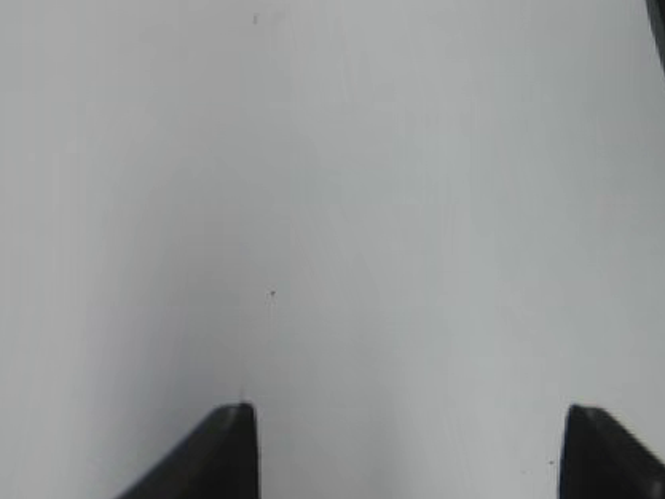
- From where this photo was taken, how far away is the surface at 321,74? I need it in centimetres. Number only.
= 37.6
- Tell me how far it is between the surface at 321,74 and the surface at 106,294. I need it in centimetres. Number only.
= 14.1
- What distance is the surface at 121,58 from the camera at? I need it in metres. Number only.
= 0.380
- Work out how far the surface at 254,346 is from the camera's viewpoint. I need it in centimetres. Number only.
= 33.7
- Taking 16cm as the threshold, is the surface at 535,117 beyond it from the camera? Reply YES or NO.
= YES
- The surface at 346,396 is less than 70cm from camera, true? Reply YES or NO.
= YES
